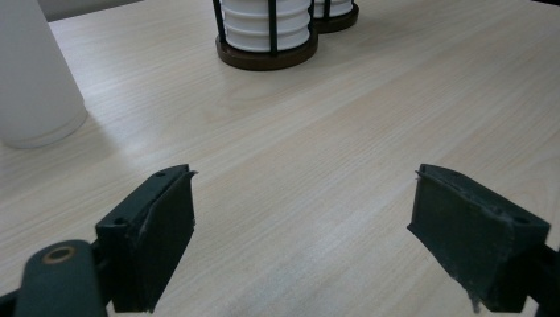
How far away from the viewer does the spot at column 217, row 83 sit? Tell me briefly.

Around 25.9 cm.

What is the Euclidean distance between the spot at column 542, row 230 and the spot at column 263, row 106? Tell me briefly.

Approximately 19.4 cm.

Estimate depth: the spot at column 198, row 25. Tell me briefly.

Somewhere near 36.3 cm.

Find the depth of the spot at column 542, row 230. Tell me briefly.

Roughly 6.0 cm from the viewpoint.

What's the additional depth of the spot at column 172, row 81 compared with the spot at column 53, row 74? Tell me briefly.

It's 7.2 cm deeper.

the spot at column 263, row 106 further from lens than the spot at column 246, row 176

yes

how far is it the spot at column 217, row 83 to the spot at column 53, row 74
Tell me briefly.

Estimated: 11.8 cm.

